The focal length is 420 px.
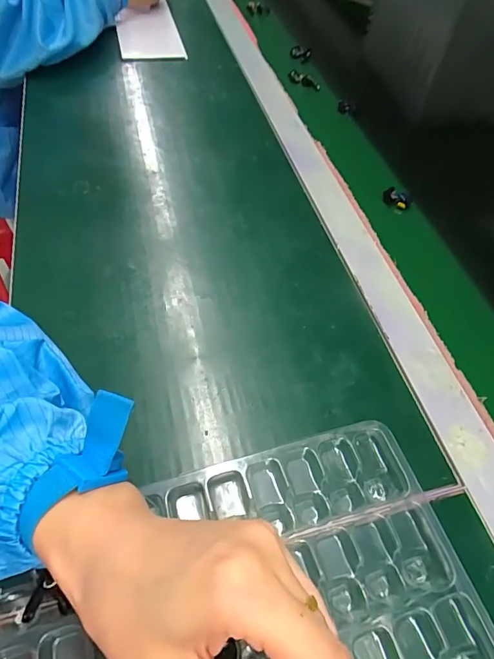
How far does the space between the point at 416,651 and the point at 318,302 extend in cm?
24.8

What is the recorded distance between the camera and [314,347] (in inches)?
13.53

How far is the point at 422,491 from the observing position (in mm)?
283

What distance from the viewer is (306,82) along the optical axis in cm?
61.3

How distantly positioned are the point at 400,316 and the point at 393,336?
2.3 centimetres

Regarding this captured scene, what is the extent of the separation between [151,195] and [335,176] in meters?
0.21

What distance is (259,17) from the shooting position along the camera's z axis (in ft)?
2.47

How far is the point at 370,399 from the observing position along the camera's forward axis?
12.45 inches

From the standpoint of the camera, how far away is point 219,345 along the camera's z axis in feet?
1.11

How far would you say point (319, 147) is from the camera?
0.51m

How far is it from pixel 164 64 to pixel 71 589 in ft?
2.10

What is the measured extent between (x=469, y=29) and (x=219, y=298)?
0.45 metres

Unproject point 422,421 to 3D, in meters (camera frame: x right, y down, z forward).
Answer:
(0.131, 0.069, 0.310)

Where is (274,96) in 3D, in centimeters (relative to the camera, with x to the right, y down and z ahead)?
(3.8, -32.6, 58.2)

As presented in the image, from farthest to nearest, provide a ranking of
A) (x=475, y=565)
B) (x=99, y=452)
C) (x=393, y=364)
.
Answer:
(x=393, y=364), (x=475, y=565), (x=99, y=452)

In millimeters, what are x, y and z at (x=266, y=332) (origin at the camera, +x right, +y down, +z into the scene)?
(17, 2, 349)

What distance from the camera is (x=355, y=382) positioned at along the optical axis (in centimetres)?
32.5

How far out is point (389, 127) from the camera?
0.59m

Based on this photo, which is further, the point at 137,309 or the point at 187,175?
the point at 187,175

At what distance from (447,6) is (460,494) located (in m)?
0.52

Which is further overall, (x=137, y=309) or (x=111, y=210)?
(x=111, y=210)

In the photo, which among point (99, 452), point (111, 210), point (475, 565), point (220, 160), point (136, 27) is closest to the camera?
point (99, 452)

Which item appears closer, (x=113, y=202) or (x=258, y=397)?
(x=258, y=397)
